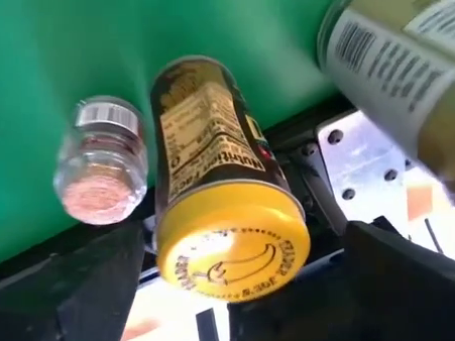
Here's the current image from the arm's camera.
Operator: Gripper needs to go left or right to reach the large jar at pixel (437, 81)?
Robot: right
Operator: Fingertips to the upright yellow-lidded jar at pixel (230, 232): how far?
Robot: about 2.0 centimetres
Operator: From the end effector's own viewpoint, up or down to point at the large jar at pixel (437, 81)?
Robot: up
Operator: How far is the large jar at pixel (437, 81) from where the picture was taken?
Robot: about 10.0 centimetres
